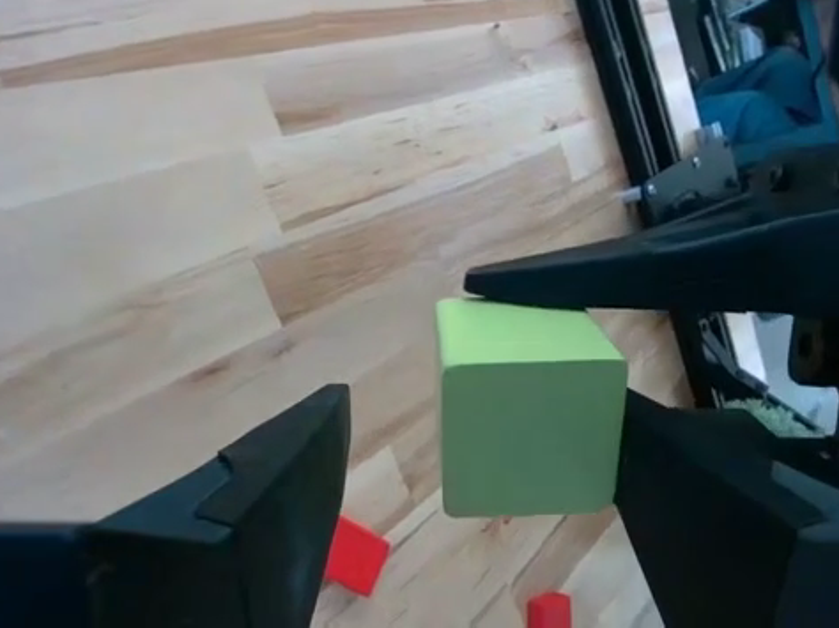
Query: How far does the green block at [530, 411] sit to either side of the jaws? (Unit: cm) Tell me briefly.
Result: Something like 0.6 cm to the right.
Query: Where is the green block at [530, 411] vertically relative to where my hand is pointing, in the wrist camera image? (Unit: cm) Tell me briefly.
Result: Jog 0.8 cm up.
